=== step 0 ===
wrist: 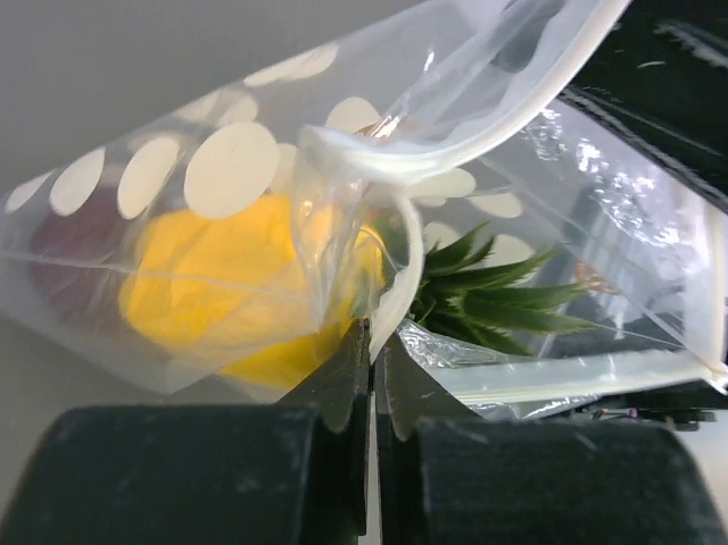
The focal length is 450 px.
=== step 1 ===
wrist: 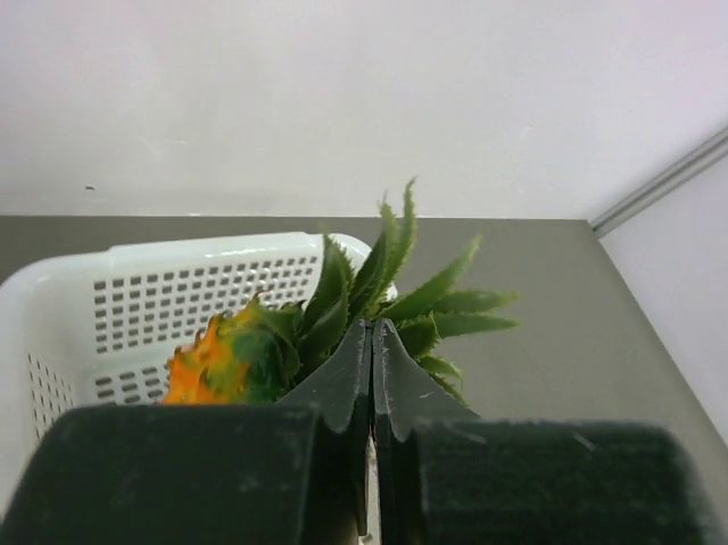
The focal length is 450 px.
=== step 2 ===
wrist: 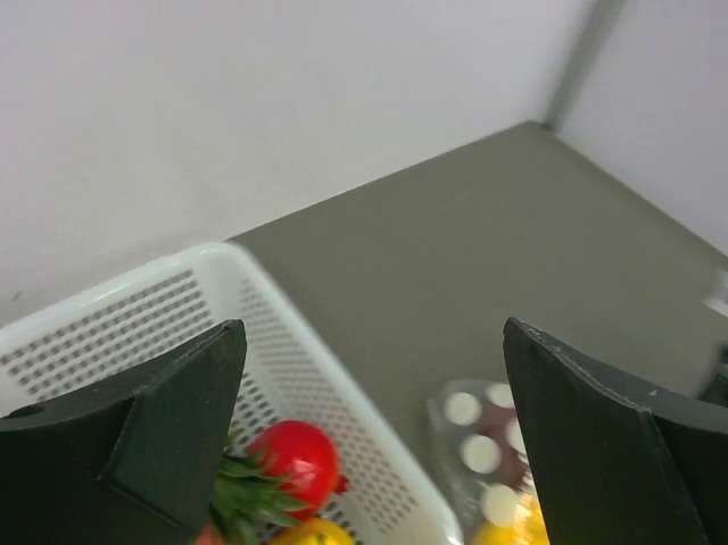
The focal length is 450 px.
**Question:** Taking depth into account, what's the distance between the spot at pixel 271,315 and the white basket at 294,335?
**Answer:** around 3.6 centimetres

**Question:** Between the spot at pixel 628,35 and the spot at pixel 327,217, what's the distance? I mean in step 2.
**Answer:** around 54.7 centimetres

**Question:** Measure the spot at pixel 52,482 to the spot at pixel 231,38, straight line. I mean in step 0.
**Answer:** around 37.1 centimetres

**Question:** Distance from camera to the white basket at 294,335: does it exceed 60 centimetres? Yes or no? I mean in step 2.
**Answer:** no

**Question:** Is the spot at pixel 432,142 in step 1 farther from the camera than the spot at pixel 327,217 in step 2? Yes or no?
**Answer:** no

